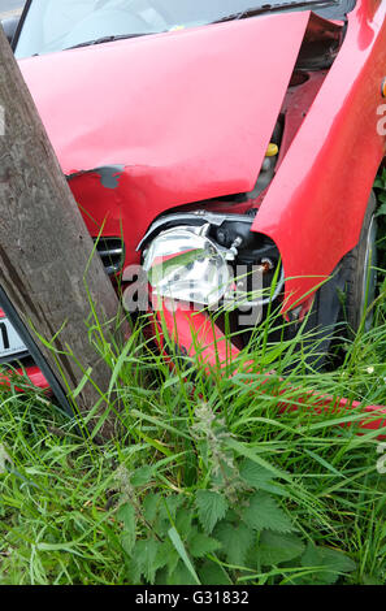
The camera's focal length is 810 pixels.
Along the viewing direction, how far away is the car grille @ x=111, y=254? -> approximately 7.2 feet
Please determine whether the nettle plant @ x=217, y=519 is closer to the camera than the crumpled car hood @ x=170, y=105. -> yes
Length of the straight line joining the windshield wiper @ x=111, y=39 and the broken headlight housing @ x=211, y=260? -> approximately 3.9 feet
